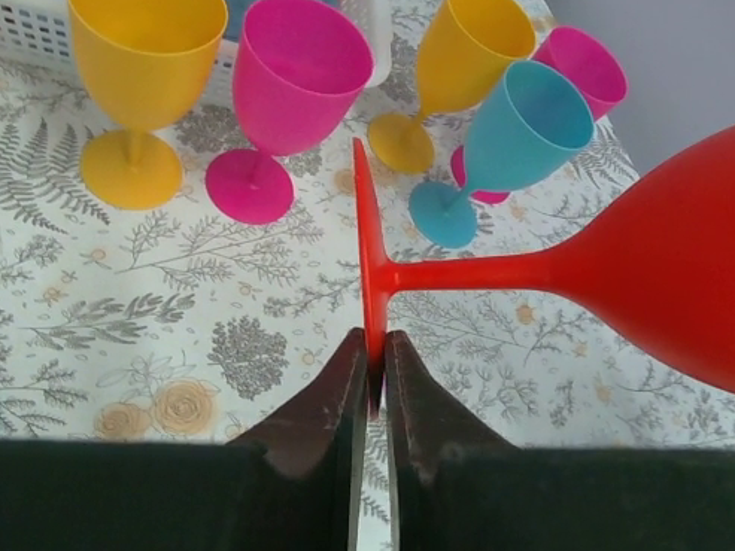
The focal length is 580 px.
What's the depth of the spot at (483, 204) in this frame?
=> It's about 0.597m away.
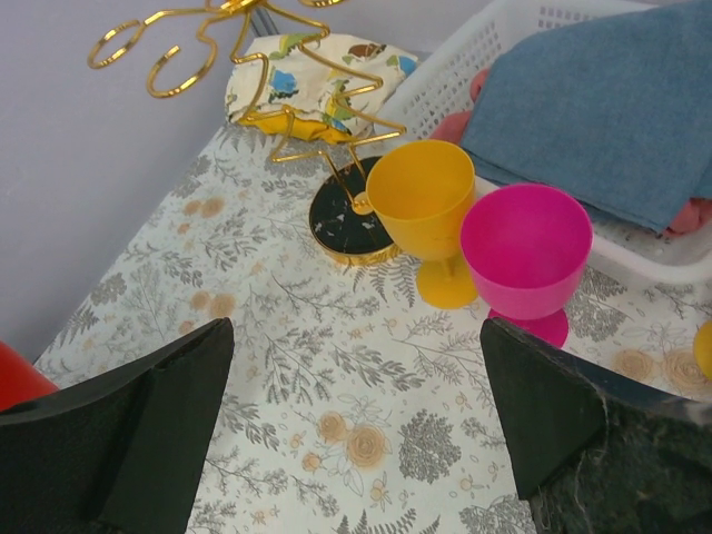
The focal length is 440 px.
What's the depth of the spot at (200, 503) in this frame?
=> It's about 0.443m away.
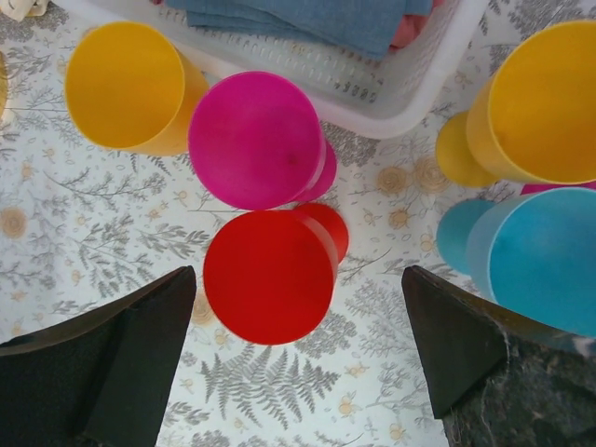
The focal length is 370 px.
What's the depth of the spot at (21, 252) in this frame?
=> It's about 0.446m away.
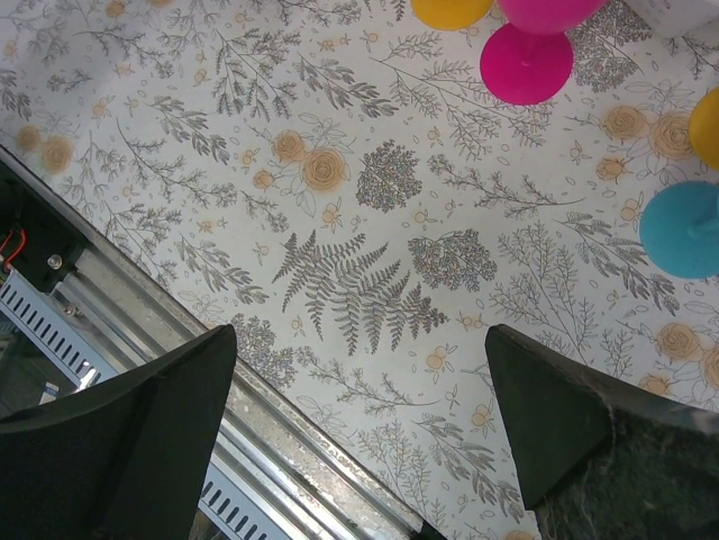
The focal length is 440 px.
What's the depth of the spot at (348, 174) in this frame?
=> It's about 0.391m away.
